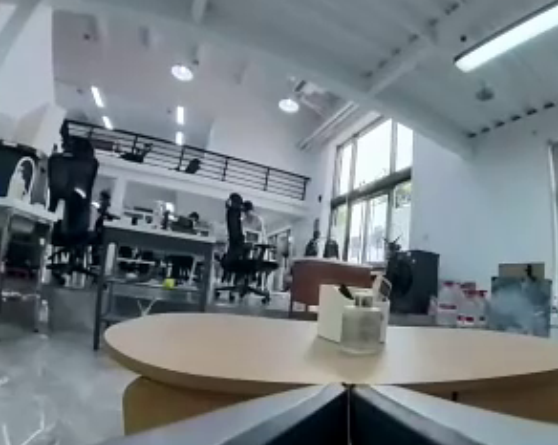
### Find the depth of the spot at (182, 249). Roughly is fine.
Roughly 1.9 m.

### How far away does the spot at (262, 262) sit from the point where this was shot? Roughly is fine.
Roughly 3.2 m.

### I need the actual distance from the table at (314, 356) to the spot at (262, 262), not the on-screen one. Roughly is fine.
Roughly 2.9 m.

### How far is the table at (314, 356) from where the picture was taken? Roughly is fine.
Roughly 0.4 m.

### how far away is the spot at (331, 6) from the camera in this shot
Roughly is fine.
Roughly 2.3 m.

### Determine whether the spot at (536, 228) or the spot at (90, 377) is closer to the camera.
The spot at (90, 377).

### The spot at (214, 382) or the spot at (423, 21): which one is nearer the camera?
The spot at (214, 382).

